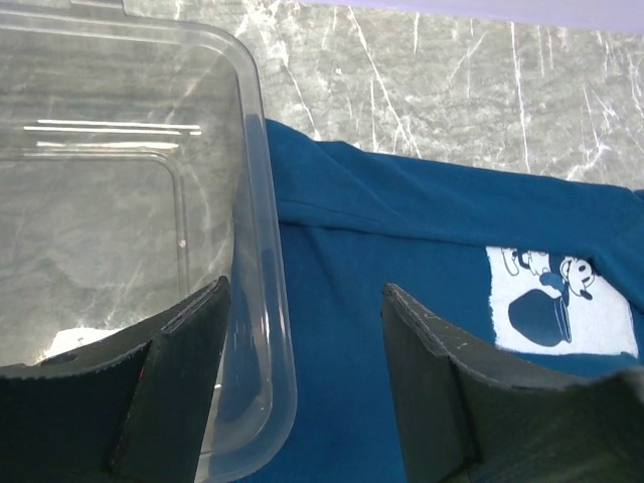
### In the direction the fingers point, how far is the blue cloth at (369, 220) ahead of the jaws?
171 mm

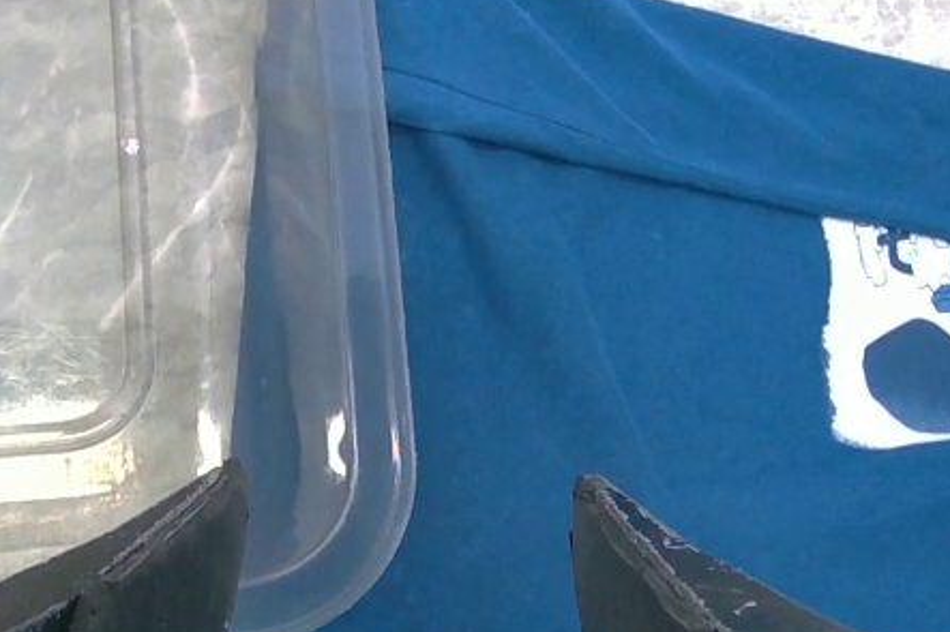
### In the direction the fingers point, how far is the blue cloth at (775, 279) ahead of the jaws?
193 mm

